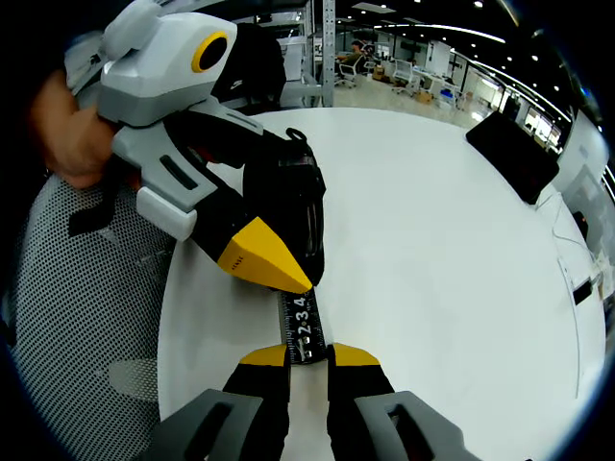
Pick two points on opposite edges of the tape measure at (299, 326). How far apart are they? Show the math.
Actual span ≈ 2.1 cm
Edges: (285, 330), (320, 322)
Span in pixels = √((320 - 285)² + (330 - 322)²) = 36 px
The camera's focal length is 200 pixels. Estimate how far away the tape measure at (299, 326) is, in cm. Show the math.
Distance = focal length × actual span / span in pixels = 200 × 2.1 / 36 = 11.7 cm
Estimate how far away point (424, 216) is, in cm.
19.2
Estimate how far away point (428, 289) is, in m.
0.147
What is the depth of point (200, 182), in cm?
9.2
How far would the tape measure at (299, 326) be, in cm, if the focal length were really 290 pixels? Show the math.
Distance = focal length × actual span / span in pixels = 290 × 2.1 / 36 = 16.9 cm
